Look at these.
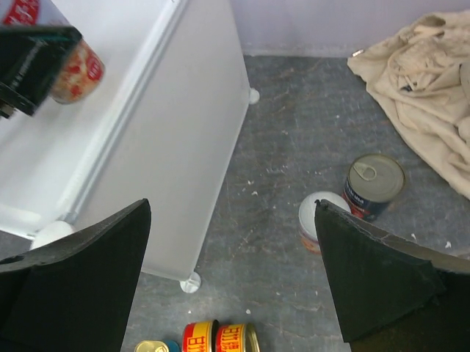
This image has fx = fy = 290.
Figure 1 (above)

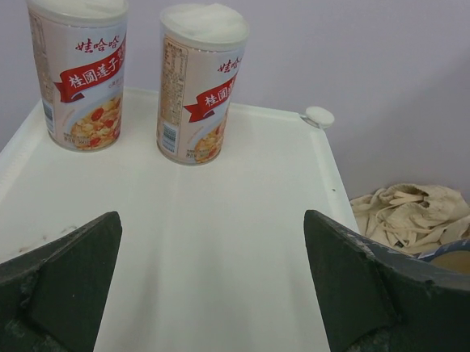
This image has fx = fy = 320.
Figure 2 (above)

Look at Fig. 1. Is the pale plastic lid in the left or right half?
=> right
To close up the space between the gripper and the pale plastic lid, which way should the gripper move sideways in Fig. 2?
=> left
